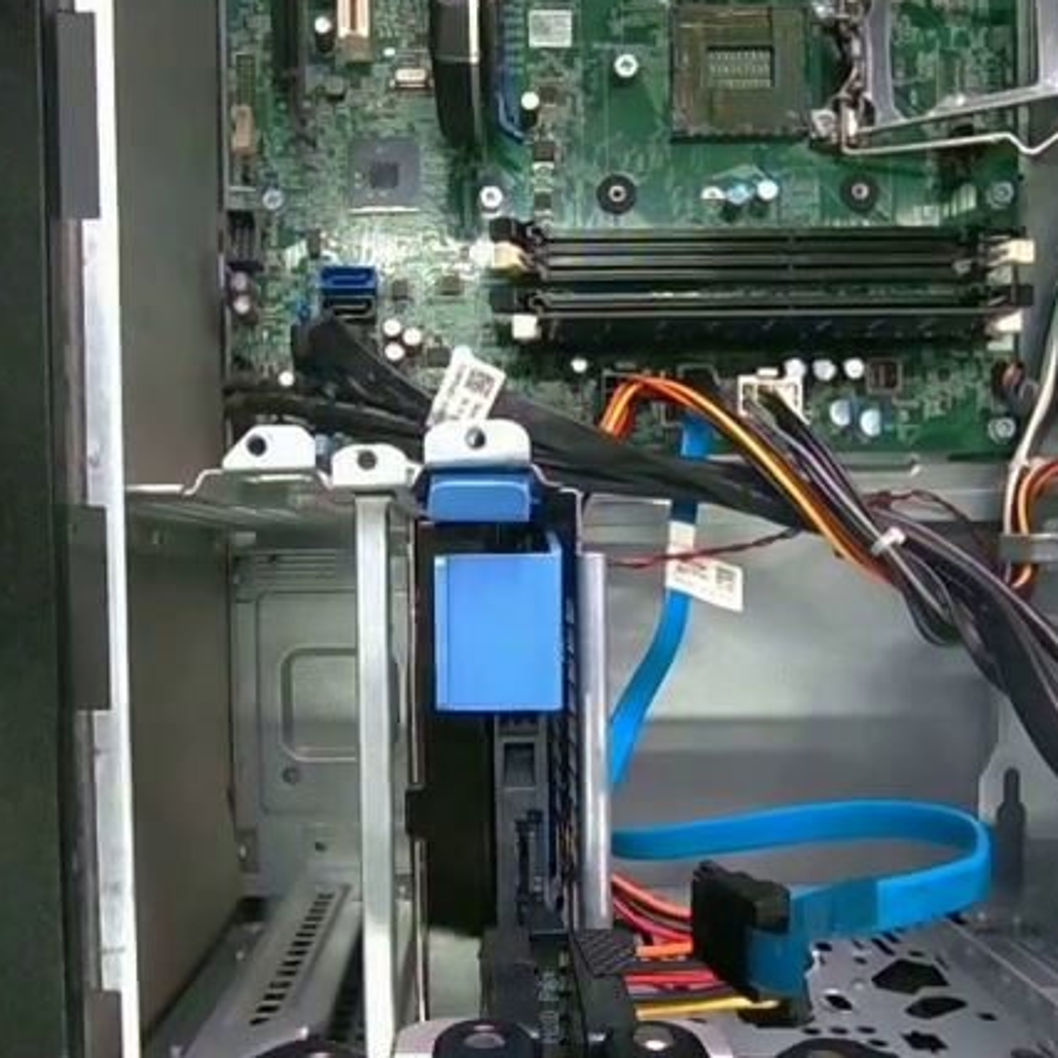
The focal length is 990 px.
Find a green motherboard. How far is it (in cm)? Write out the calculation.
Position in the image: (651, 113)
Endpoints: (237, 222), (1017, 222)
Size in pixels = 1017 - 237 = 780 px
Actual size: about 24.0 cm
Distance from the camera = focal length * actual size / size in pixels = 990 * 24.0 / 780 = 30.5 cm
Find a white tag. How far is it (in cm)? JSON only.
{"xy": [470, 386], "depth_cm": 23.2}
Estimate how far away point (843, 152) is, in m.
0.301
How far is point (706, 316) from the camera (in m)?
0.285
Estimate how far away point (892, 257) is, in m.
0.295
